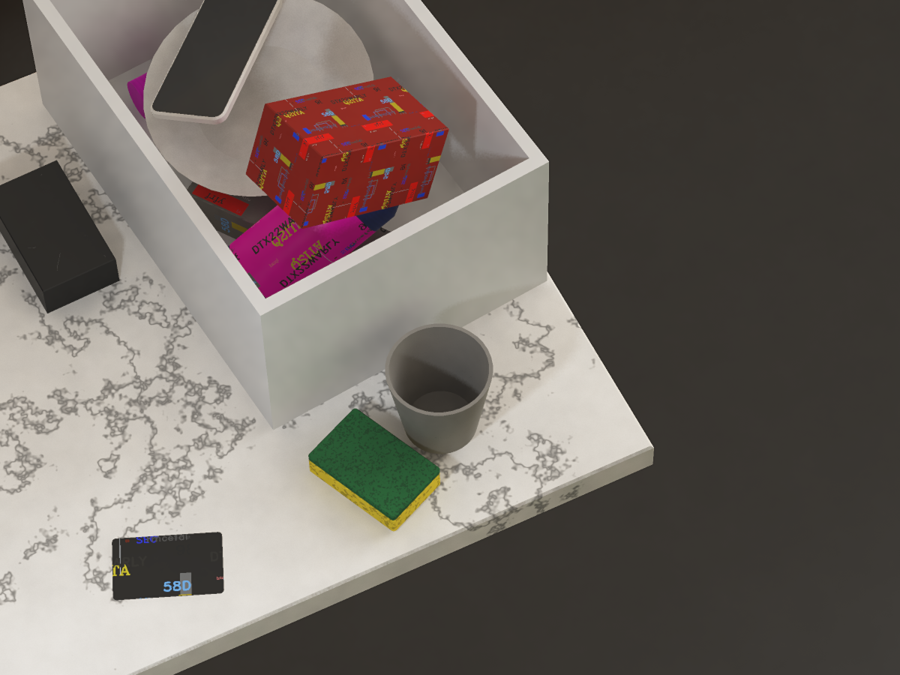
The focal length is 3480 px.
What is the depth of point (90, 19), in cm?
286.7
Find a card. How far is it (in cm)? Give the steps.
Position in the image: (167, 565)
Edge pixels: (112, 569), (222, 562)
Apparent size = sqrt((222 - 112)^2 + (569 - 562)^2) = 110 px
True size ≈ 8.5 cm
Distance = focal length * true size / apparent size = 3480 * 8.5 / 110 = 268.9 cm
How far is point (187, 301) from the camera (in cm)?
281.5
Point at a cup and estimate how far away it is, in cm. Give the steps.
Position in the image: (439, 385)
Edge pixels: (422, 326), (467, 444)
Apparent size = sqrt((467 - 422)^2 + (444 - 326)^2) = 126 px
True size ≈ 10.1 cm
Distance = focal length * true size / apparent size = 3480 * 10.1 / 126 = 279.0 cm
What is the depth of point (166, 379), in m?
2.792
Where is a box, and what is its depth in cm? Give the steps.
Position in the image: (54, 238)
Edge pixels: (18, 177), (86, 294)
Apparent size = sqrt((86 - 18)^2 + (294 - 177)^2) = 135 px
True size ≈ 11.7 cm
Distance = focal length * true size / apparent size = 3480 * 11.7 / 135 = 301.6 cm
